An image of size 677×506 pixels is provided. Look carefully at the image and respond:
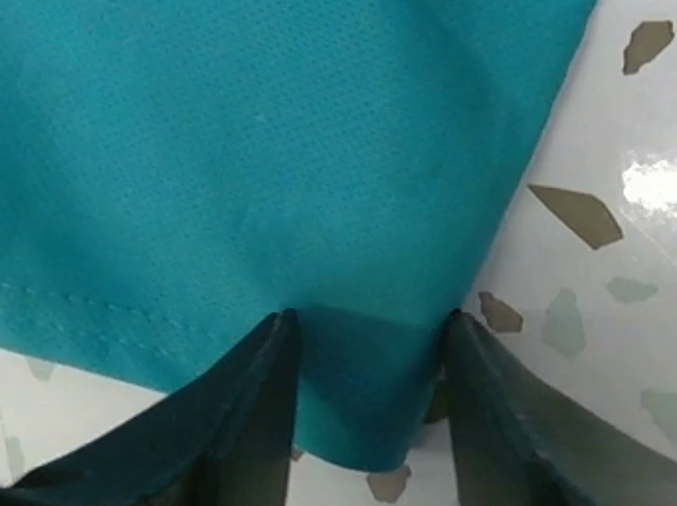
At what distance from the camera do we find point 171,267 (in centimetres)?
15.1

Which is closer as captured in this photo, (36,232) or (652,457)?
(652,457)

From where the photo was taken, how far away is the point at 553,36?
125 mm

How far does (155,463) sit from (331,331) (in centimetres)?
7.0

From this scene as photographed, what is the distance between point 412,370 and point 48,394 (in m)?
0.09

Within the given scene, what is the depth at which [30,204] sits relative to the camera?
149mm

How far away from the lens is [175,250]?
14.9 centimetres

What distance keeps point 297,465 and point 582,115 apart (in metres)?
0.09

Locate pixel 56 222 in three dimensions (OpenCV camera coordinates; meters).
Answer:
(-0.054, -0.006, 0.151)

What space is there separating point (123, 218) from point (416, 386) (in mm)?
64

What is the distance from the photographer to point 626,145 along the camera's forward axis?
0.434ft

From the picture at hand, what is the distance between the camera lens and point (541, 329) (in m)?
0.15

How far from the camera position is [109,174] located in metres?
0.15

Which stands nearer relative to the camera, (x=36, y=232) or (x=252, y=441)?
(x=252, y=441)

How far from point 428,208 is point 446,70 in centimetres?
2.3

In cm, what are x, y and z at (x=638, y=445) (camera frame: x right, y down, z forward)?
(3.3, 2.1, 8.5)

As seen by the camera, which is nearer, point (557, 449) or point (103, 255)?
point (557, 449)

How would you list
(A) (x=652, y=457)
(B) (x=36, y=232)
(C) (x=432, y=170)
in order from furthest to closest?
(B) (x=36, y=232) → (C) (x=432, y=170) → (A) (x=652, y=457)

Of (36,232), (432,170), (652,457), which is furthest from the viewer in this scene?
(36,232)

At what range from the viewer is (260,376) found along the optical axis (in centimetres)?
11.1

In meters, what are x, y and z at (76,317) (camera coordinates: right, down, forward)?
(-0.052, 0.013, 0.158)

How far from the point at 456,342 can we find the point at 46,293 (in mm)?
81

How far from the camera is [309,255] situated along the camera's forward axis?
0.467ft
